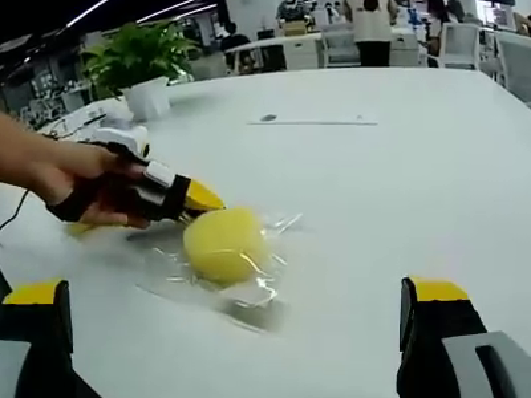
The way the potted plant must go, vertically in the frame, to land at the round yellow silicone sample is down.
To be in the horizontal centre of the wrist-camera image, the potted plant would need to be nudged to the right.
toward the potted plant, the camera-relative depth direction for the round yellow silicone sample: farther
The potted plant lies, in relation to the round yellow silicone sample, on the left side of it in the image.
